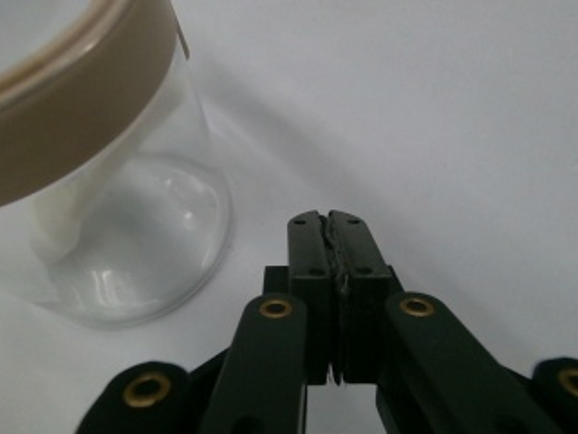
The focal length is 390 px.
(1) Which lies at the greater depth: pixel [4, 386] or pixel [387, 160]? Reply in plain English.
Solution: That would be pixel [387, 160].
(2) What's the distance from my viewpoint to the jar at [91, 190] (cm)? Reply in plain English.
Solution: 15.5 cm.
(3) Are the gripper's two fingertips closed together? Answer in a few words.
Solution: Yes, they're closed together.
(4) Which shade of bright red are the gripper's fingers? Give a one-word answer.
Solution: Black
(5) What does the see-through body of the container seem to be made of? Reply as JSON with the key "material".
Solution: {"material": "clear glass or plastic"}
